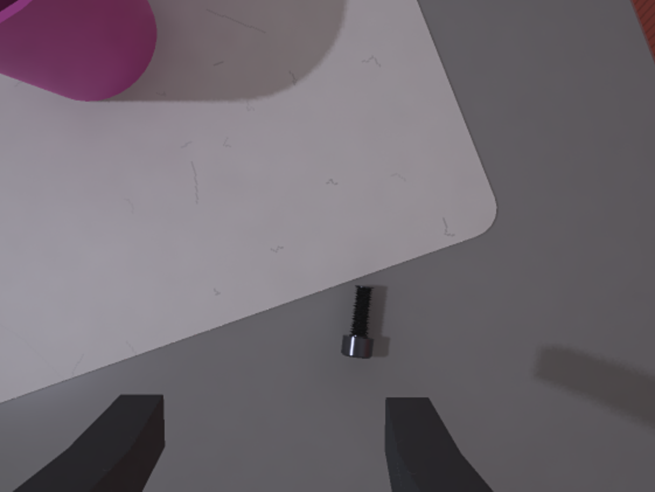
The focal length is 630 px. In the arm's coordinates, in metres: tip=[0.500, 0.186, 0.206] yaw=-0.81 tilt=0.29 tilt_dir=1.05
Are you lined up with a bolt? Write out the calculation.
Bolt: pixel (359, 332)
Where the gripper would land: (329, 359)
Error right in the picture: about 0.012 m
Error up in the picture: about 0.012 m
Picture right, in the arm's axes = (cos(yaw), sin(yaw)) = (cos(-0.81), sin(-0.81)) = (0.689, -0.724)
Picture up, in the arm's axes = (-sin(yaw), cos(yaw)) = (0.724, 0.689)
Move = error right * picture right + error up * picture up = 0.012 * (0.689, -0.724) + 0.012 * (0.724, 0.689) = (0.017, 0.000) m
New position = tip + move = (0.500, 0.186) + (0.017, 0.000) = (0.517, 0.186) m
Length of the move = sqrt(0.017^2 + 0.000^2) = 0.017 m
Lined up (within 0.02 m)? 0.017 < 0.02, so yes
